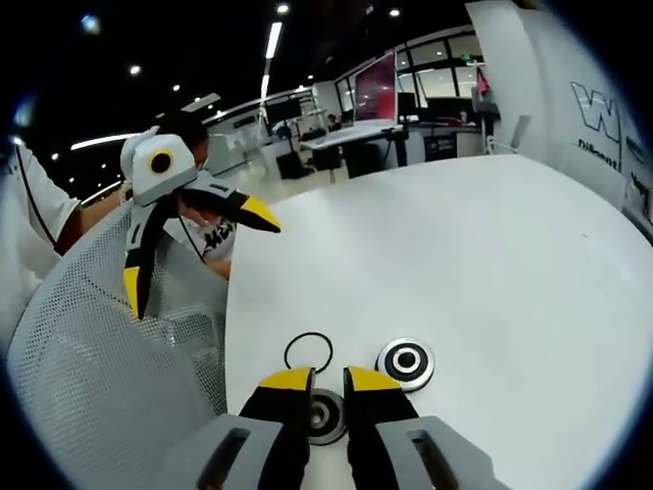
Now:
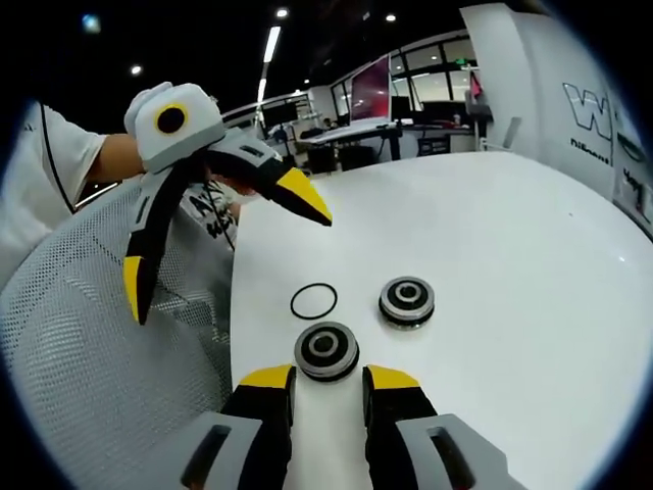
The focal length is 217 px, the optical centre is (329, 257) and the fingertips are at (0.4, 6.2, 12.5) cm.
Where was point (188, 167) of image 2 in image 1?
[167, 203]
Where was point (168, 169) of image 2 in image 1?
[154, 203]
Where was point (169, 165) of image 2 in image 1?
[155, 200]
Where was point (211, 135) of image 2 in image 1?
[188, 176]
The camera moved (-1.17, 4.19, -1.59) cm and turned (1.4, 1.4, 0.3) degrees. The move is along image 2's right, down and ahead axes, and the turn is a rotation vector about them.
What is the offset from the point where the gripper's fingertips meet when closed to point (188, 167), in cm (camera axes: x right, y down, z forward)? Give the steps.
Match in image 1: (167, 203)
Lens distortion: too large to triangulate
Estimated depth ~ 15.5 cm
Right of the camera ~ -13.0 cm
Down from the camera ~ -8.3 cm
Offset = (right, down, depth) - fingertips = (-13.0, -8.3, 15.5) - (0.4, 6.2, 12.5) = (-13.4, -14.5, 3.0) cm
Between the fingers? no
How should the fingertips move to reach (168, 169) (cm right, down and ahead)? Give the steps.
Match in image 1: (154, 203)
Lens distortion: too large to triangulate
Estimated depth ~ 13.7 cm
Right of the camera ~ -13.9 cm
Down from the camera ~ -7.6 cm
Offset = (right, down, depth) - fingertips = (-13.9, -7.6, 13.7) - (0.4, 6.2, 12.5) = (-14.3, -13.8, 1.2) cm
Between the fingers? no
